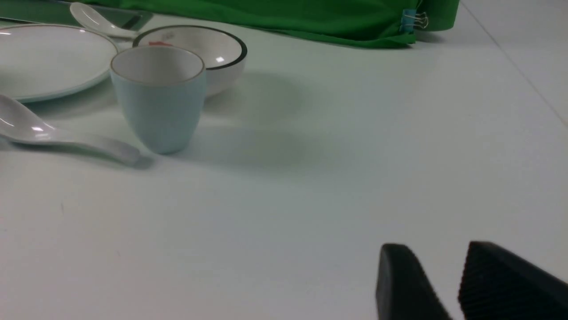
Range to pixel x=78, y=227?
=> 27.5 centimetres
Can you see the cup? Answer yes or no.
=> Yes
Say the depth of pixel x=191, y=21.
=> 60.6 centimetres
